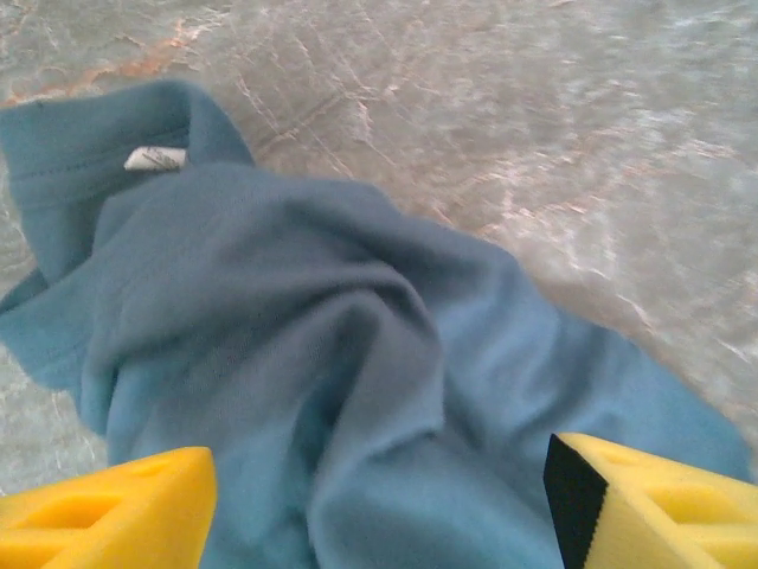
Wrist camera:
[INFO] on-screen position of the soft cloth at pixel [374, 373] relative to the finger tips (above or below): above
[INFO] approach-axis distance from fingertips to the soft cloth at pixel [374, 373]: 2.5 cm
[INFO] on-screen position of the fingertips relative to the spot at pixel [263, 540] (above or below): above
